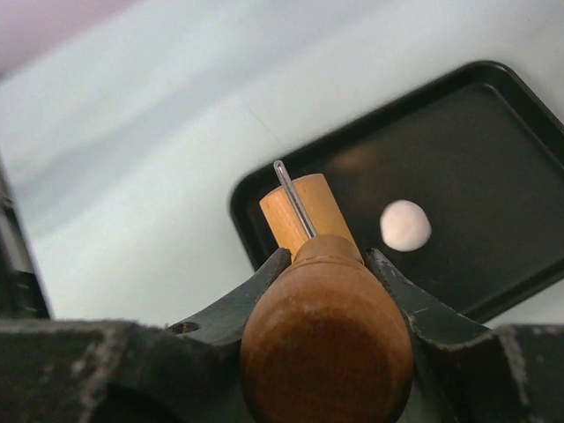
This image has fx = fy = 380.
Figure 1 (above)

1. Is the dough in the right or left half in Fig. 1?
right
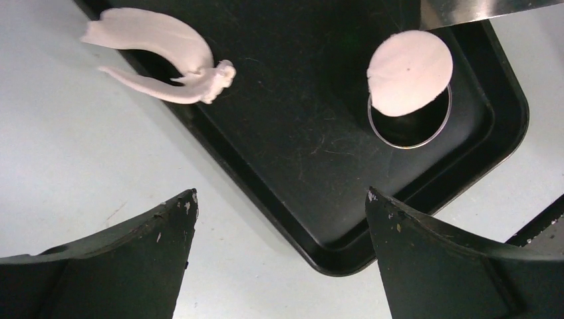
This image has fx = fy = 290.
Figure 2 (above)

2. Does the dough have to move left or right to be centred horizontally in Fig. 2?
left
